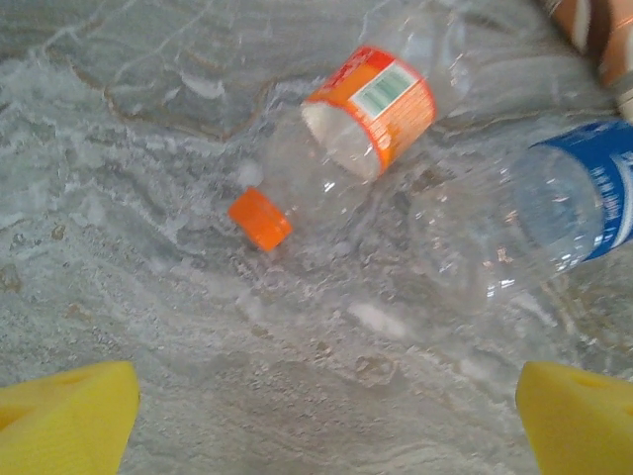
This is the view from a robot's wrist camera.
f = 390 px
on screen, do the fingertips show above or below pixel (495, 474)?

above

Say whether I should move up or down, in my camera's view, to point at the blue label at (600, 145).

up

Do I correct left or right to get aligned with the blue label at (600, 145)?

right

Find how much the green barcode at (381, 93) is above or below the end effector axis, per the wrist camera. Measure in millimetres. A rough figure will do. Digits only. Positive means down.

-54

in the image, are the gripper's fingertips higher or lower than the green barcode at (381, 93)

lower

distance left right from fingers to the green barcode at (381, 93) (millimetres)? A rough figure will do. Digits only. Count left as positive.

-26

